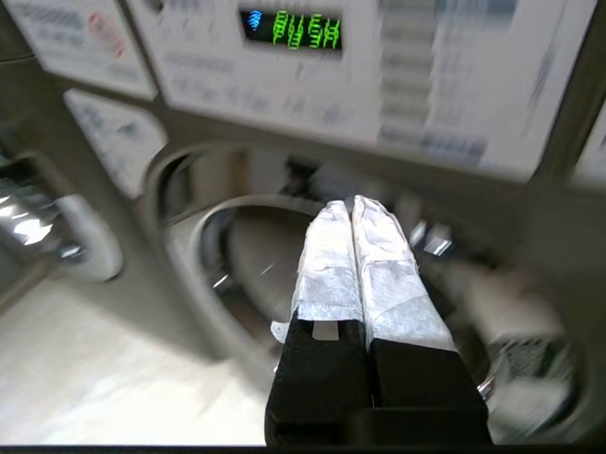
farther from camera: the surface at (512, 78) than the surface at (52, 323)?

nope

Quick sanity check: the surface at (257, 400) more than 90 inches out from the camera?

nope

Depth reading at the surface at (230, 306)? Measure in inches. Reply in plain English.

The surface at (230, 306) is at a depth of 25.7 inches.

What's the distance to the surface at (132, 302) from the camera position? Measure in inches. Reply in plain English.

Seen from the camera, the surface at (132, 302) lies at a depth of 38.8 inches.

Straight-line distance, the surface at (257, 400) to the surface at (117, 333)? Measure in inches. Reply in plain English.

A straight line from the surface at (257, 400) to the surface at (117, 333) would be 19.6 inches long.

